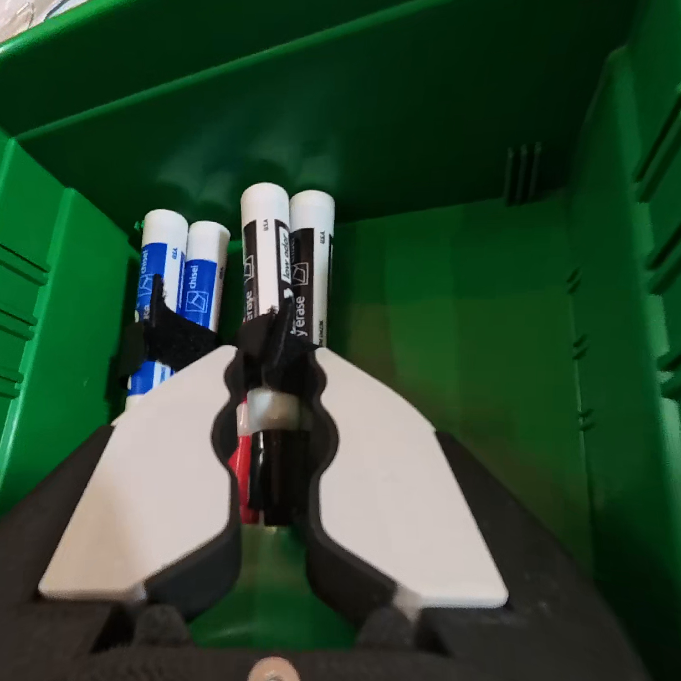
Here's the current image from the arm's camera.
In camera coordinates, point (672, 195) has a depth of 105 mm.
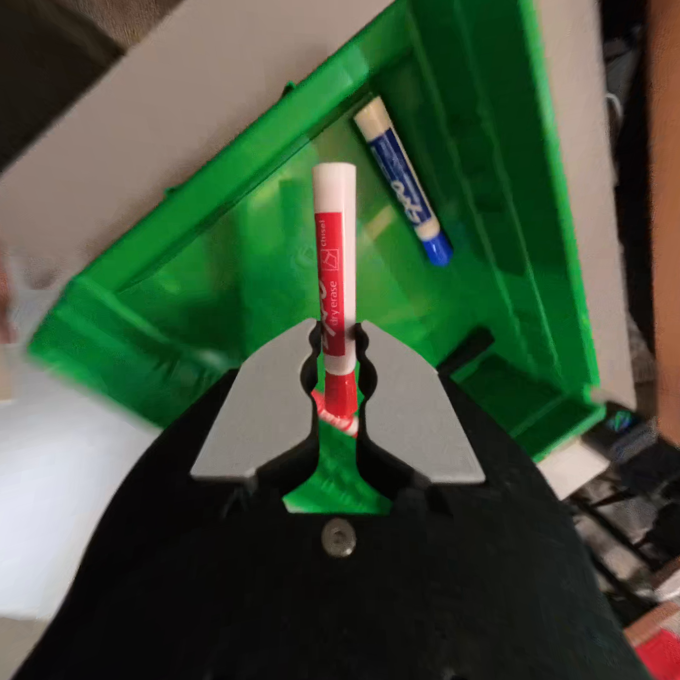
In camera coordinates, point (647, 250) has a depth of 302 mm.
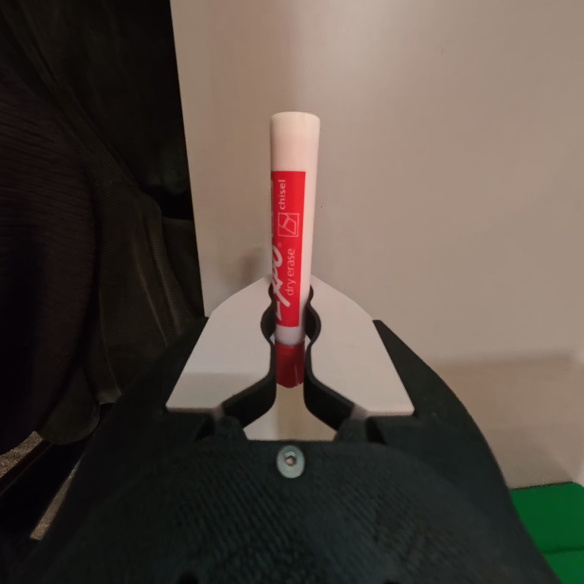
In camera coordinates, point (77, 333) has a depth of 202 mm.
